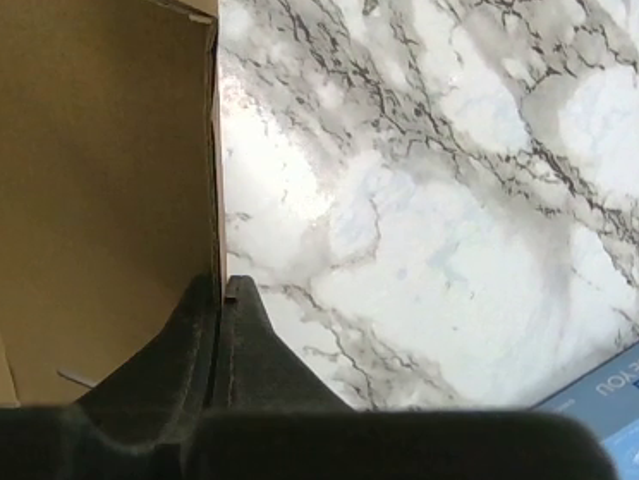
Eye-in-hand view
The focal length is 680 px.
The spot at pixel (97, 215) has a depth from the camera of 14.5 cm.
Relative to the camera, the spot at pixel (18, 172) sits at a depth of 14.7 cm.
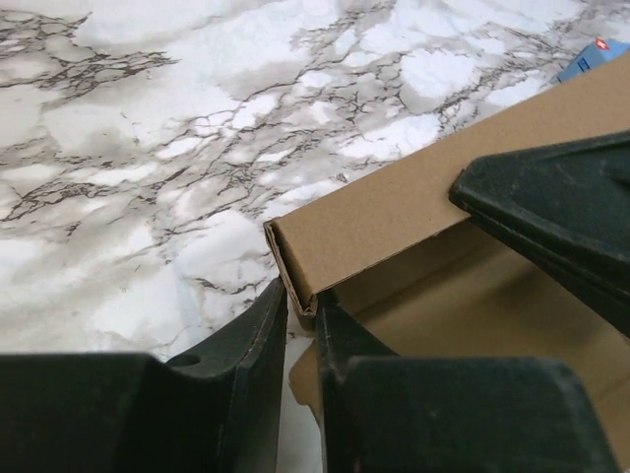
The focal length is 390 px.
The spot at pixel (133, 265) has a depth from the camera of 16.9 cm.
Relative to the camera, the spot at pixel (298, 271) sits at a depth of 11.5 cm.
